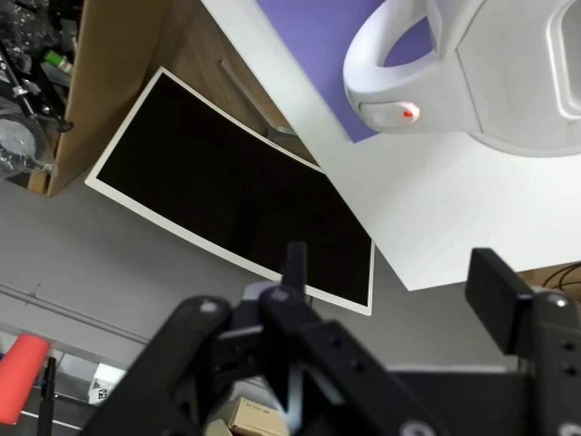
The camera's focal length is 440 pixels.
Looking at this photo, what's the depth of the black-screened monitor near (233, 188)? Tell me briefly.
Answer:
Around 111.8 cm.
Tell me the distance from the camera to the surface at (71, 212). Tell me briefly.
Answer:
Around 103.4 cm.
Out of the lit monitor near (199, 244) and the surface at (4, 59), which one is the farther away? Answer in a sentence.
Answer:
I can't answer that: there isn't a lit monitor in the photo.
The surface at (358, 330) or the surface at (374, 61): which one is farther away from the camera? Answer in a sentence.
Answer:
That would be the surface at (358, 330).
